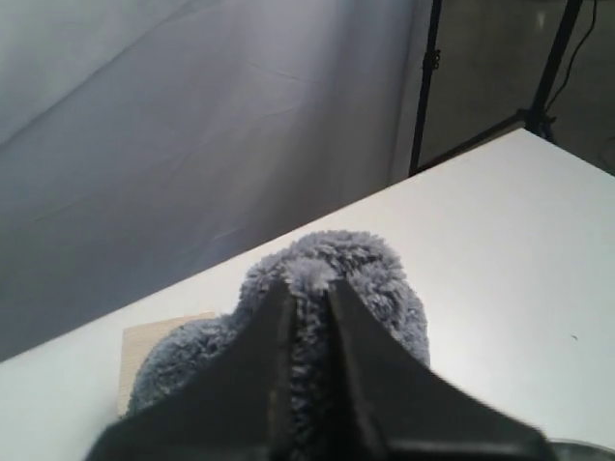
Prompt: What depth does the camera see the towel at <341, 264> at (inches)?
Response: 4.8

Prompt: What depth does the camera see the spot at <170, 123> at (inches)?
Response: 36.3

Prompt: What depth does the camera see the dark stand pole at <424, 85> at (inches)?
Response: 45.4

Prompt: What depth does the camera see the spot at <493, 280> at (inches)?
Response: 22.3

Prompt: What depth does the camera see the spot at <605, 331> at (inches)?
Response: 20.3

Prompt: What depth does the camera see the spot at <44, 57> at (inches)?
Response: 29.3

